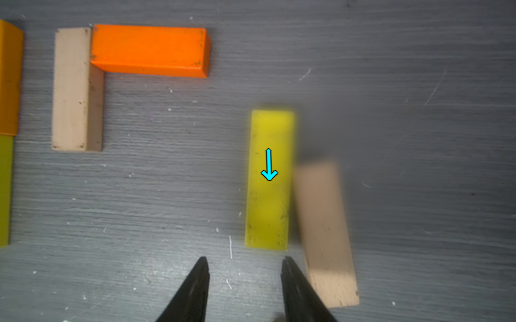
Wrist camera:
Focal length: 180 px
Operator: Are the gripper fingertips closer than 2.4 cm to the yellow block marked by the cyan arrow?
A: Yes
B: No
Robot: B
